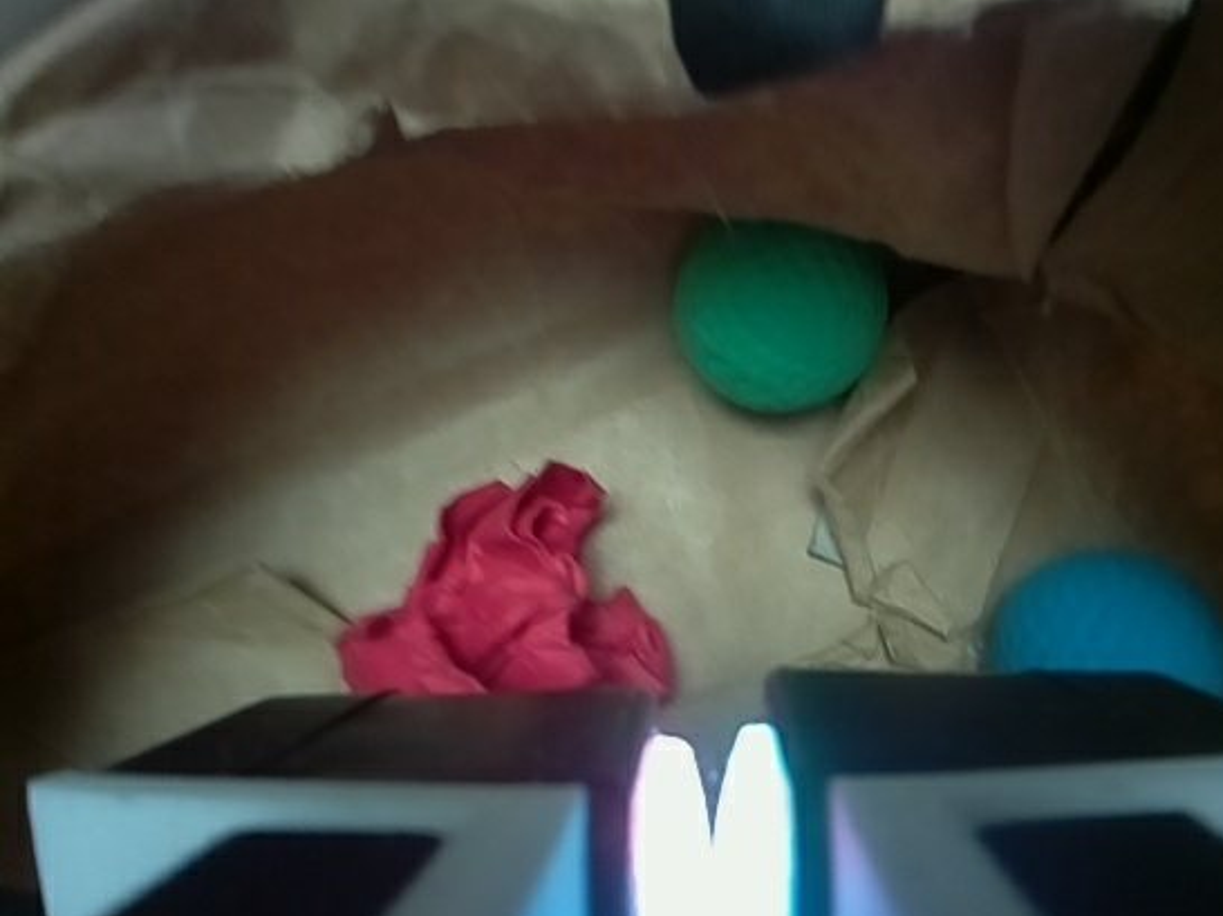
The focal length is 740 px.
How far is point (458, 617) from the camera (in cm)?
13.2
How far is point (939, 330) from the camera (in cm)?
18.1
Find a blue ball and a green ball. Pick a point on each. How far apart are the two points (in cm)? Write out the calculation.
Blue ball: at (1098, 610), depth: about 13.1 cm
Green ball: at (778, 301), depth: about 14.5 cm
Gap in the image plane: about 8.2 cm
Depth gap = 14.5 - 13.1 = 1.4 cm
Total distance = sqrt(gap in the image plane^2 + depth gap^2) = sqrt(8.2^2 + 1.4^2) = 8.3 cm
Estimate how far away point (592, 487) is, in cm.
14.9
